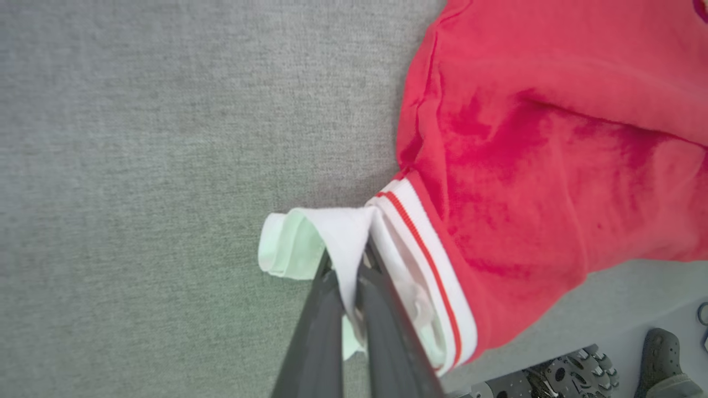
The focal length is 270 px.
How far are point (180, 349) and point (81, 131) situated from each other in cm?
9.9

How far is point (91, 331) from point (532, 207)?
20.8 centimetres

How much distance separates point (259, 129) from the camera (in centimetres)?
11.3

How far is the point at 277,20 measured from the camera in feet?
0.370

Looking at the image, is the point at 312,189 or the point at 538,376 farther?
the point at 538,376

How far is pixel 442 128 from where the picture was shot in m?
0.128

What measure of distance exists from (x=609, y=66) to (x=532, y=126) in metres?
0.056

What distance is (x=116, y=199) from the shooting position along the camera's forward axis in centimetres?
10.4

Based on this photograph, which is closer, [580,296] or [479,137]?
[479,137]

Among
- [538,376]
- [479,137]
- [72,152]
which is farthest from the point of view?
[538,376]

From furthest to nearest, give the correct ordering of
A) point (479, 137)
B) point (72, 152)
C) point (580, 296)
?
point (580, 296)
point (479, 137)
point (72, 152)

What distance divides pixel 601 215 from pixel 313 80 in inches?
6.75

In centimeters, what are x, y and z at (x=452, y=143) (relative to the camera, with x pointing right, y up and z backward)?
(4.7, 2.3, -13.0)

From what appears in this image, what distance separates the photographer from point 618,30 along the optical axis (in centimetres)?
15.1

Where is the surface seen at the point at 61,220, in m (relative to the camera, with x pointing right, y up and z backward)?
(-0.114, -0.011, -0.101)

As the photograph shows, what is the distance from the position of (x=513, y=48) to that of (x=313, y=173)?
117mm

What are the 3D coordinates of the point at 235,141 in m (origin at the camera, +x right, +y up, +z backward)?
(-0.048, 0.021, -0.112)

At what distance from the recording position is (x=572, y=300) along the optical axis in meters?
0.171

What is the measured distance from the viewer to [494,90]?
0.416ft

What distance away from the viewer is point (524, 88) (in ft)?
0.419

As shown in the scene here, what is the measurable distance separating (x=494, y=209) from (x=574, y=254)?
1.92 inches

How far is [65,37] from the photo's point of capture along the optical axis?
9.8 cm

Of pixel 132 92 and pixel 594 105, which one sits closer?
pixel 132 92
